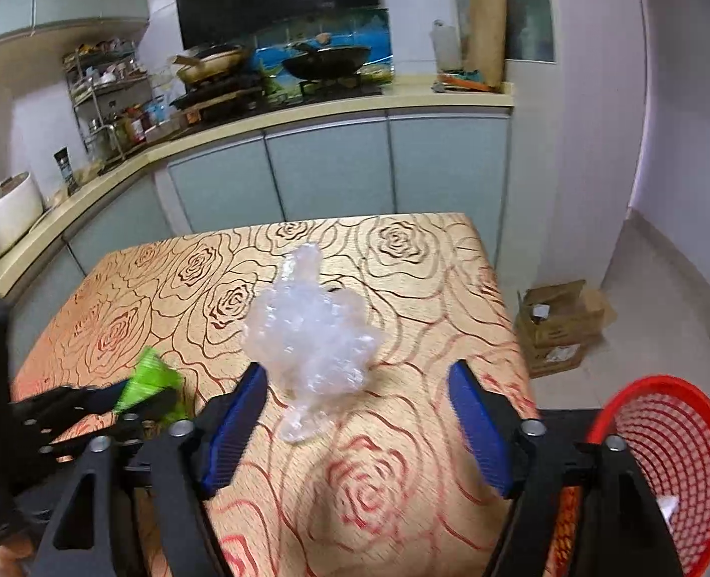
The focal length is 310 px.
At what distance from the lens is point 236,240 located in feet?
1.300

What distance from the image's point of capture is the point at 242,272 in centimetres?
33.6

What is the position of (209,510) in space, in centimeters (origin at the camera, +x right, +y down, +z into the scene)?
(-9.3, 14.2, 14.3)

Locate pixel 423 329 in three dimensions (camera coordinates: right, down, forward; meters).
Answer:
(0.054, 0.033, 0.241)

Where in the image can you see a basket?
(671, 461)

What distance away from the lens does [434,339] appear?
0.231 m

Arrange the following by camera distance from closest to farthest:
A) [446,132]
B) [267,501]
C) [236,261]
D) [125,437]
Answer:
[125,437]
[267,501]
[236,261]
[446,132]

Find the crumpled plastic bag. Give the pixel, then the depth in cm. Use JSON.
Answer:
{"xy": [310, 331], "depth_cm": 17.7}

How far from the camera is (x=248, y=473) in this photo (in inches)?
6.51

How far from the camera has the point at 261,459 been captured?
17.3cm

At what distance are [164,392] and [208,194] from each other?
908 millimetres

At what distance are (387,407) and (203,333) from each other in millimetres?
185

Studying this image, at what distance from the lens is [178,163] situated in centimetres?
83.0

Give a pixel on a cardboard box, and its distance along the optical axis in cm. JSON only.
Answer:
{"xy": [559, 321], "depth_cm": 74.6}

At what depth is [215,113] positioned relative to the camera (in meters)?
0.918

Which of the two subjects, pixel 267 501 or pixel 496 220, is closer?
pixel 267 501

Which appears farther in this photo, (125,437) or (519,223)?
(519,223)

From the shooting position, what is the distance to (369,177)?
0.893m

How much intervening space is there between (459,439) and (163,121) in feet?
4.842

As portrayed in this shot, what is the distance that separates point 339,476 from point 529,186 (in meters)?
0.874
